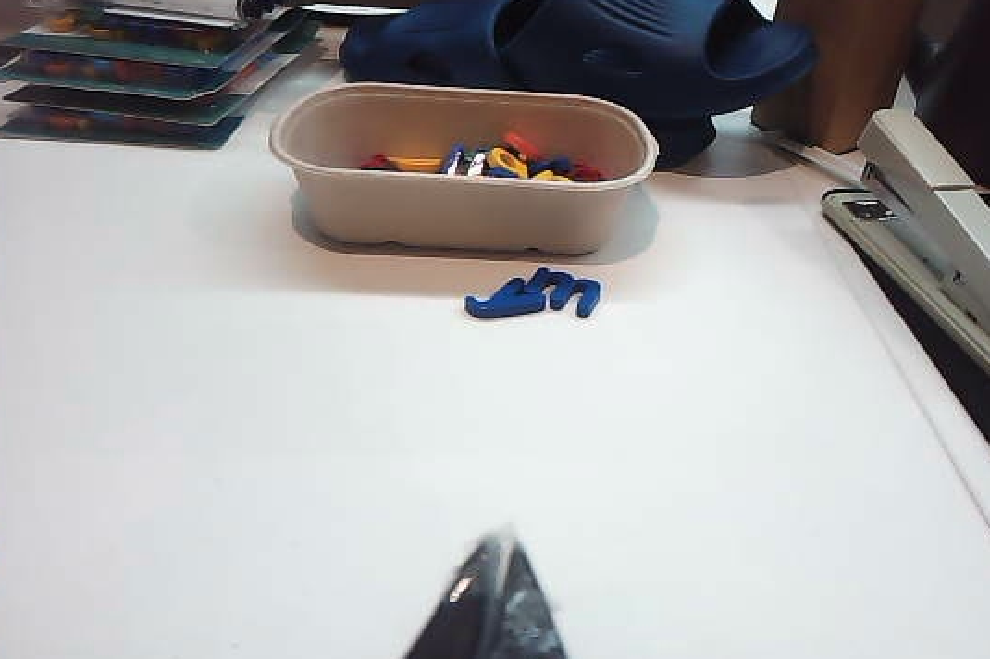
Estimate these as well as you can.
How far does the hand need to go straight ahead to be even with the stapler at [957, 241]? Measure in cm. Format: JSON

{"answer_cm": 27.1}

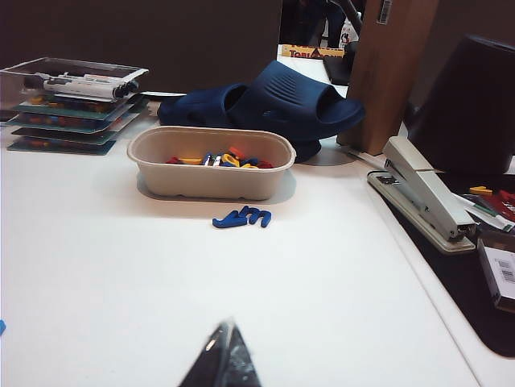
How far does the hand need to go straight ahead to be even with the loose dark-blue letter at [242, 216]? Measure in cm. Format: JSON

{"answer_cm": 25.4}

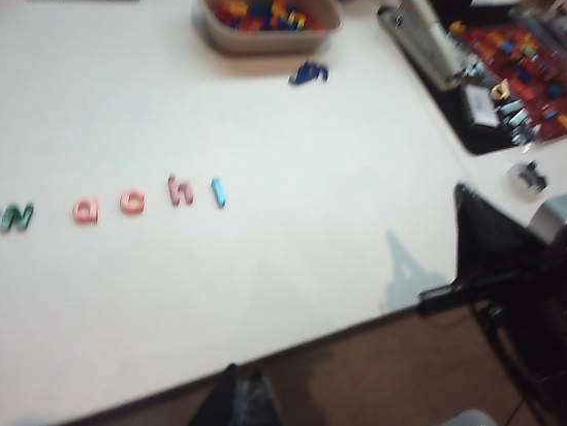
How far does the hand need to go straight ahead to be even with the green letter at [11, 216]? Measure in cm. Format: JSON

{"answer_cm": 28.0}

